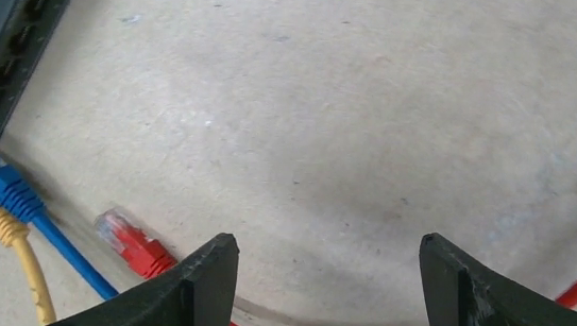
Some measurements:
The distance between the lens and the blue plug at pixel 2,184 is 19.0 centimeters.
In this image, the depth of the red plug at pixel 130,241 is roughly 19.5 centimeters.
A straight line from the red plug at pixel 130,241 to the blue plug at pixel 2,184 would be 5.2 centimeters long.
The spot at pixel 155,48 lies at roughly 17.3 centimeters from the camera.
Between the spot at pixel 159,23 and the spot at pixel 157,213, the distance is 7.5 centimeters.
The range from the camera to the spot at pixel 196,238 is 19.5 centimeters.
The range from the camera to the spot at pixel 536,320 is 7.4 centimeters.
